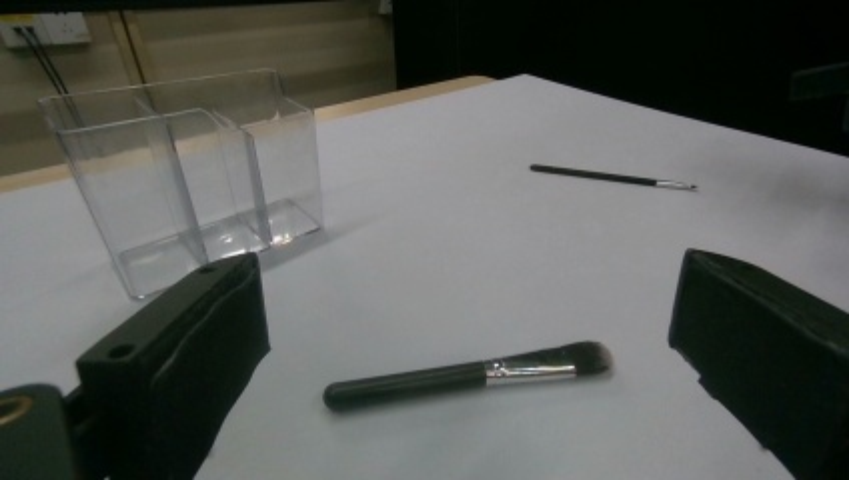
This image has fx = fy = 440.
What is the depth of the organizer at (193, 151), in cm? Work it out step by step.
Real span: about 12.4 cm
Opposite edges: (87, 199), (313, 116)
Span in the image = sqrt((313 - 87)^2 + (199 - 116)^2) = 241 px
Distance from the camera = focal length * real span / span in the image = 440 * 12.4 / 241 = 22.6 cm
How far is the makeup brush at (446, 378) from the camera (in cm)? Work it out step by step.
Real span: about 14.2 cm
Opposite edges: (322, 396), (610, 355)
Span in the image = sqrt((610 - 322)^2 + (396 - 355)^2) = 291 px
Distance from the camera = focal length * real span / span in the image = 440 * 14.2 / 291 = 21.5 cm
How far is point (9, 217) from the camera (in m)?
0.310
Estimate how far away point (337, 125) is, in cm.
48.9
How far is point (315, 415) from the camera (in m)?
0.194
